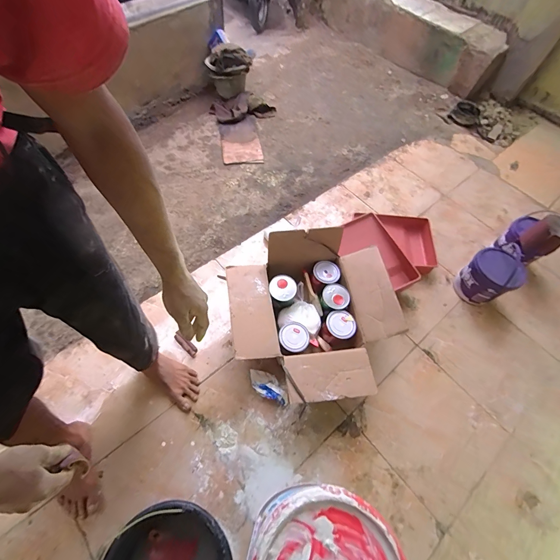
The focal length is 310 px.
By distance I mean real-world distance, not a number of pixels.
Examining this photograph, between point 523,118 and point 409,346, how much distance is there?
206.2 cm

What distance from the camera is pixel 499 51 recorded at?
1.923 m

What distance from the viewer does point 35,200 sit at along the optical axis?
1.520ft

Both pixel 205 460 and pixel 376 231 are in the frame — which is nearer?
pixel 205 460

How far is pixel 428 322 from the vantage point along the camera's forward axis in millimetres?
1315

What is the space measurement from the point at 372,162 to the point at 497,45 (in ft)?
3.842

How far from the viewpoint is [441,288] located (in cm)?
141.4

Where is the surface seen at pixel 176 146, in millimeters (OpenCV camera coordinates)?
(-591, -760, 1702)

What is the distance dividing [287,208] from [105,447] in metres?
1.200

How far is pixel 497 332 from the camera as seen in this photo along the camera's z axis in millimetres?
1323

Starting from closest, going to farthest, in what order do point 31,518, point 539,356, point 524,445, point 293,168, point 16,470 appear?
point 16,470 → point 31,518 → point 524,445 → point 539,356 → point 293,168

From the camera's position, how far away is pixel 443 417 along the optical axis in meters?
1.138

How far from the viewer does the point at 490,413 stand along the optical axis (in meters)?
1.170

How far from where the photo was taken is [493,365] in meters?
1.249

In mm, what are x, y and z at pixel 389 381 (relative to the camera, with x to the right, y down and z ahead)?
(397, 369, 1174)

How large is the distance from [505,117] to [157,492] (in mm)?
2842

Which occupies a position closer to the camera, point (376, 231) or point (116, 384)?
point (116, 384)

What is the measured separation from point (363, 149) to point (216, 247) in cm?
110.2

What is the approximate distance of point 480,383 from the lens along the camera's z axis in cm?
121.3

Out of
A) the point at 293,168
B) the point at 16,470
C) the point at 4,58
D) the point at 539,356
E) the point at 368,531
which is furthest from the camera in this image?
the point at 293,168

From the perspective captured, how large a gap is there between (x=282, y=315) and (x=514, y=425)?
0.908m

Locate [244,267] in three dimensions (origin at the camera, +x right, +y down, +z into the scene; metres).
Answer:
(-0.135, -0.048, 1.144)

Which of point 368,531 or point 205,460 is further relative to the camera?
point 205,460
